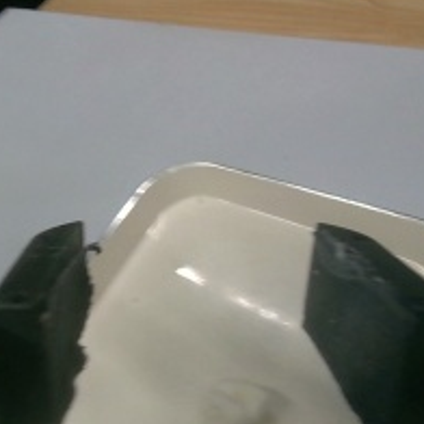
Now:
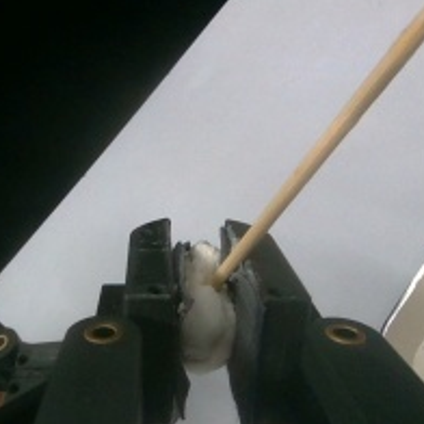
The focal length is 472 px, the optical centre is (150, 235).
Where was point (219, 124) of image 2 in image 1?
out of view
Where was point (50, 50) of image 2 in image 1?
out of view
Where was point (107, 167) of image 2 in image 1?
out of view
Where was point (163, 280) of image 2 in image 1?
on the gripper
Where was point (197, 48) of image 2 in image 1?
out of view
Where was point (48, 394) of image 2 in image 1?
on the gripper
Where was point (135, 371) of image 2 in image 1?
on the gripper
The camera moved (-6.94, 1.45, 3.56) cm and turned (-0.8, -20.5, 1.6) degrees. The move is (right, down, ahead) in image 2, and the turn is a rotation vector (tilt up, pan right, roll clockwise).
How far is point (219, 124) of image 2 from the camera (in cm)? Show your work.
In image 1: out of view, so can't triangulate
Depth ≈ 35.1 cm
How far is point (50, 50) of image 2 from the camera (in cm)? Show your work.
In image 1: out of view, so can't triangulate
Depth ≈ 53.5 cm
